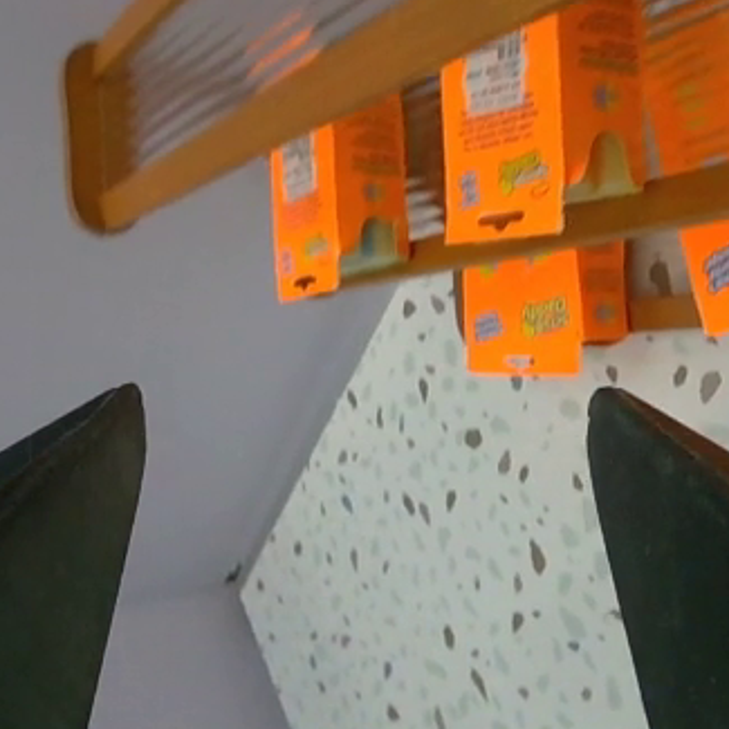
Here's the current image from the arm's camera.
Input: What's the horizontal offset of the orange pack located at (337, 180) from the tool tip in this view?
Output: left: 1.7 cm
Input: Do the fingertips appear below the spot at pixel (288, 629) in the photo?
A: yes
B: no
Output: B
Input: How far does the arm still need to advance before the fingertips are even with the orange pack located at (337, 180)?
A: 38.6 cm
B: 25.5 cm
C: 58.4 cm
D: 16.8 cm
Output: B
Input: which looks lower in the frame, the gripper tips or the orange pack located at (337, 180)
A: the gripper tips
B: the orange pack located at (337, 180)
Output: A
